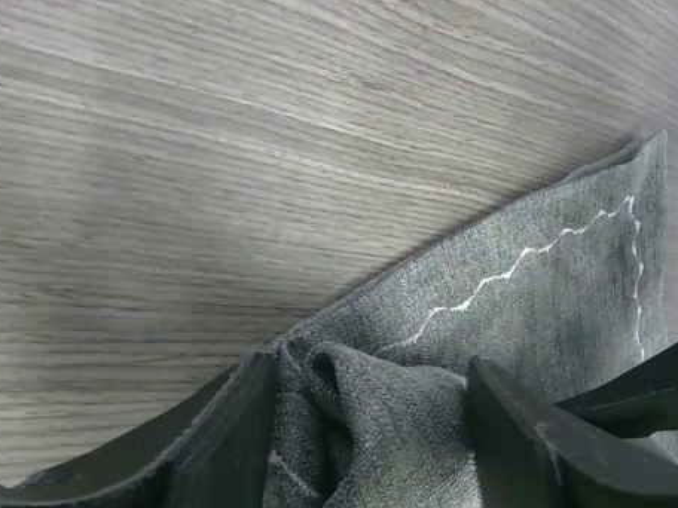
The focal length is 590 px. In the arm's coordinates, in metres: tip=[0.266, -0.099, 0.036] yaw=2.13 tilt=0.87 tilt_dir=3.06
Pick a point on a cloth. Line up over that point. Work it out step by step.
Cloth: pixel (546, 288)
Spot straight below the gripper: (370, 370)
Error right in the picture ≈ 0.095 m
Error up in the picture ≈ 0.008 m
Picture right, in the arm's axes = (cos(yaw), sin(yaw)) = (cos(2.13), sin(2.13)) = (-0.531, 0.848)
Picture up, in the arm's axes = (-sin(yaw), cos(yaw)) = (-0.848, -0.531)
Move = error right * picture right + error up * picture up = 0.095 * (-0.531, 0.848) + 0.008 * (-0.848, -0.531) = (-0.057, 0.076) m
Goal = tip + move = (0.266, -0.099) + (-0.057, 0.076) = (0.209, -0.023) m
Length of the move = sqrt((-0.057)^2 + 0.076^2) = 0.095 m
Lined up already (within 0.02 m)? 0.095 >= 0.02, so no
